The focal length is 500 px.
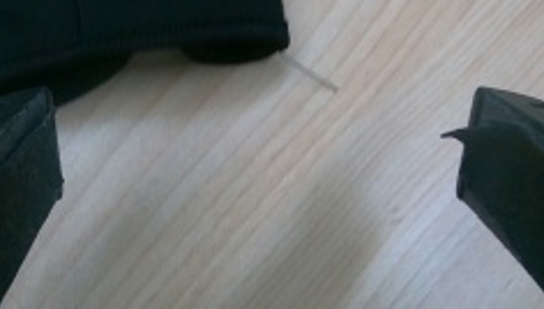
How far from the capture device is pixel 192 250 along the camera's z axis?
119mm

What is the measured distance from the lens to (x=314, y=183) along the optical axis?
0.128 metres

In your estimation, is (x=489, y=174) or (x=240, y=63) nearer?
(x=489, y=174)

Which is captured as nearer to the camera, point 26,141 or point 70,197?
point 26,141

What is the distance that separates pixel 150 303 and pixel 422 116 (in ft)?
0.276

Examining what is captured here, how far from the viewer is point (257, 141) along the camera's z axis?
128mm

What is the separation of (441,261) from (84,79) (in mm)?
100

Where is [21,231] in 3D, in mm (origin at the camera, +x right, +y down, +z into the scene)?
(-41, 13, 79)

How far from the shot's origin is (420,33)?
14.4cm

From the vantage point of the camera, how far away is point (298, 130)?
0.429ft

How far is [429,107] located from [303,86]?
3.5 centimetres

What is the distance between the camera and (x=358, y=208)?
12.8cm

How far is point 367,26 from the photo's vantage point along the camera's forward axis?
14.2 cm

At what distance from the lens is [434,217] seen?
130 mm

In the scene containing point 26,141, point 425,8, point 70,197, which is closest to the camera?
point 26,141

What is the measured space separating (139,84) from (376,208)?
0.068 metres

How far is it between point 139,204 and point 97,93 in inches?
1.23

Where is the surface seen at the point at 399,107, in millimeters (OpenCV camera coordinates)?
(34, -13, 137)

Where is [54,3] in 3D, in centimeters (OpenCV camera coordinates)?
(-5.1, -3.6, 11.1)

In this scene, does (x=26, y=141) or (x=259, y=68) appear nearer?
(x=26, y=141)

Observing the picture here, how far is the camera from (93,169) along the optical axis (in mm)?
120

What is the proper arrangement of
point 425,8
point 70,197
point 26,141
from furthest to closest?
1. point 425,8
2. point 70,197
3. point 26,141
